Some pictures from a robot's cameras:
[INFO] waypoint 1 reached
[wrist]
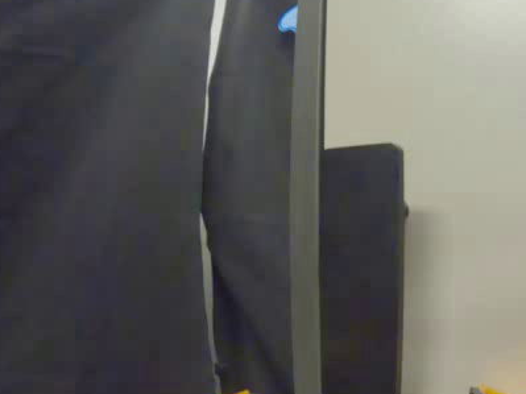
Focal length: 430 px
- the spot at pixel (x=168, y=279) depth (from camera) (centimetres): 92.6
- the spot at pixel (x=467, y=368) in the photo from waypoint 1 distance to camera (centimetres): 13.7
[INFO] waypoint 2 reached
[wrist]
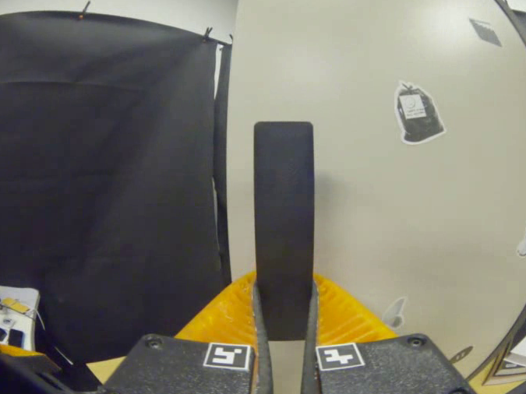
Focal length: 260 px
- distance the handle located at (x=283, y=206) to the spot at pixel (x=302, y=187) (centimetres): 1.4
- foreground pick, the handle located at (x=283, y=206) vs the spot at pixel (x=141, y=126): handle located at (x=283, y=206)
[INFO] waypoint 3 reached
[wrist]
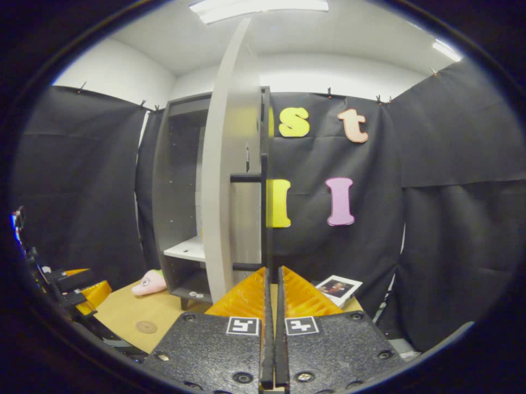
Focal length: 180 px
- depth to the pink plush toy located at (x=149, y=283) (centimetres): 53.3
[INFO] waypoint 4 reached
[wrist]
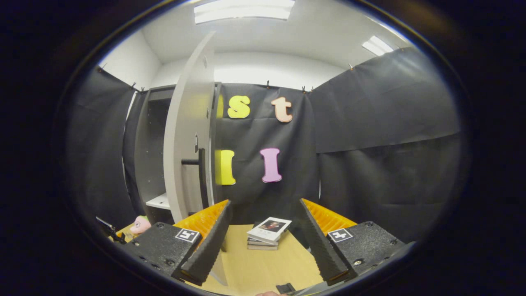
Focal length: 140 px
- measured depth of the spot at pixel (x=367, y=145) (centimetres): 59.1
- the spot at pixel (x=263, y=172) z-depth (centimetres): 94.5
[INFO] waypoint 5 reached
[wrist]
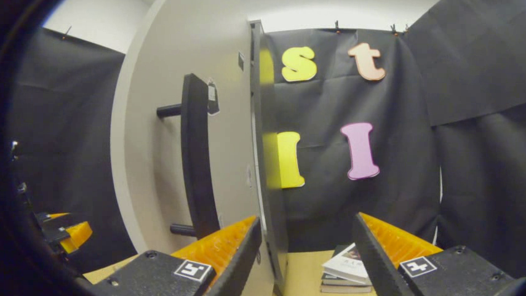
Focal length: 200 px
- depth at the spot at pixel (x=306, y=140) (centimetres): 87.5
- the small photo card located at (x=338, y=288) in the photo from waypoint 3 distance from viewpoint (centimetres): 50.2
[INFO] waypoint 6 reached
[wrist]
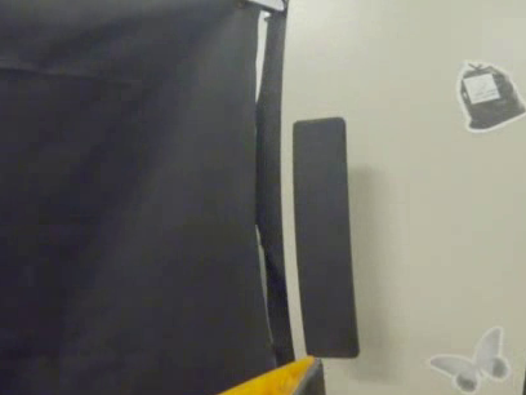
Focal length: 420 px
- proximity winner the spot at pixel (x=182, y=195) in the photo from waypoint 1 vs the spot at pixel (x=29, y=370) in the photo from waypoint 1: spot at pixel (x=29, y=370) in the photo from waypoint 1
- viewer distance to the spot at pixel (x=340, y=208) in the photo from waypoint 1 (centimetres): 14.8
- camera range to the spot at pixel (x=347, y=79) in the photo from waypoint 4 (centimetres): 70.0
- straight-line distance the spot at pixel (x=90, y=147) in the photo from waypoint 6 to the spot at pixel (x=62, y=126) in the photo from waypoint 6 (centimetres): 9.6
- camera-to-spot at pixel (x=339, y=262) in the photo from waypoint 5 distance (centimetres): 48.5
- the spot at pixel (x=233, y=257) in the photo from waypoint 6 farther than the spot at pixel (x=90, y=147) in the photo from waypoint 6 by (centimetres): 16.1
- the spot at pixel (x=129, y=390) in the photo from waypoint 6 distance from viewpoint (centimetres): 90.1
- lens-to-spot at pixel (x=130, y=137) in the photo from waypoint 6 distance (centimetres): 100.7
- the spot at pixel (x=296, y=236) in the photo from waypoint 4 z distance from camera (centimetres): 87.3
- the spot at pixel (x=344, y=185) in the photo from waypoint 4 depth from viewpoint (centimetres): 73.1
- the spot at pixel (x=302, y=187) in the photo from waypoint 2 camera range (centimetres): 11.9
